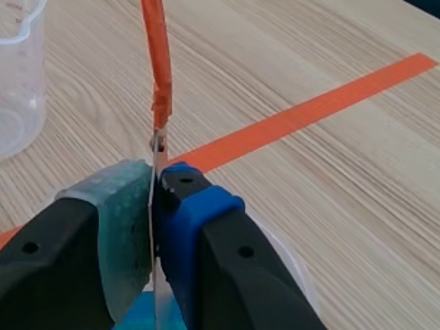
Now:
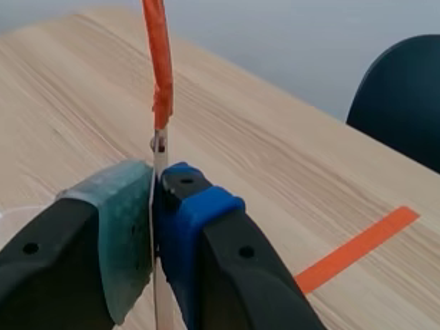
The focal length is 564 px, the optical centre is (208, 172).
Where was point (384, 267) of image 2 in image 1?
[400, 107]
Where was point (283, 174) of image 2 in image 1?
[282, 10]
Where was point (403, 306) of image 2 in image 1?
[423, 145]
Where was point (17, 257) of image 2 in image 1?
on the gripper
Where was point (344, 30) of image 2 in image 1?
out of view
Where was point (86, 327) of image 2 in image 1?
on the gripper
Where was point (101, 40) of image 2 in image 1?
out of view
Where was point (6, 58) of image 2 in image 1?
out of view
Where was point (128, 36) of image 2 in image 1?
out of view
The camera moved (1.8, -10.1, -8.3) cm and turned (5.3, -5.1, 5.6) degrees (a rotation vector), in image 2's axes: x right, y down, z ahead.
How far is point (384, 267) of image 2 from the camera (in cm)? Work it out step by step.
Same point in image 1: (400, 107)
Lens distortion: small
Without the rotation = (400, 107) rotated by (-5.3, 5.1, -5.6) degrees = (451, 137)
Disparity in y = 137 - 267 = -130 px
Pixels from centre = 137 - 172 = -35 px
Depth = (focal length × move down - pixels from centre × move ahead) / disparity = (564 × (-10.1) - (-35) × (-8.3)) / (-130) = (-5696.4 - 290.5) / (-130) = -5986.9 / (-130) = 46.1 cm
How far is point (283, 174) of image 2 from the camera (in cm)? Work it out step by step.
Same point in image 1: (282, 10)
Lens distortion: small
Without the rotation = (282, 10) rotated by (-5.3, 5.1, -5.6) degrees = (318, 54)
Disparity in y = 54 - 174 = -120 px
Pixels from centre = 54 - 172 = -118 px
Depth = (focal length × move down - pixels from centre × move ahead) / disparity = (564 × (-10.1) - (-118) × (-8.3)) / (-120) = (-5696.4 - 979.4) / (-120) = -6675.8 / (-120) = 55.6 cm
